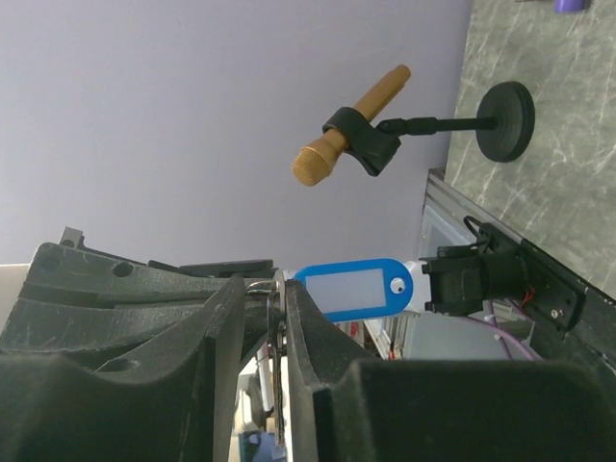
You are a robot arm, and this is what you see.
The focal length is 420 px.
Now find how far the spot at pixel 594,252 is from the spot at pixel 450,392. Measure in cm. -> 54.2 cm
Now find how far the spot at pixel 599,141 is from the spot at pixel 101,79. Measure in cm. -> 69.2 cm
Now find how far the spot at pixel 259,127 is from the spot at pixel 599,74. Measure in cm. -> 48.1 cm
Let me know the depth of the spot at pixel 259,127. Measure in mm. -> 733 mm
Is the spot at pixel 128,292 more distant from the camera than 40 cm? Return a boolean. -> False
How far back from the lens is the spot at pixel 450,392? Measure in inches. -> 1.3 in
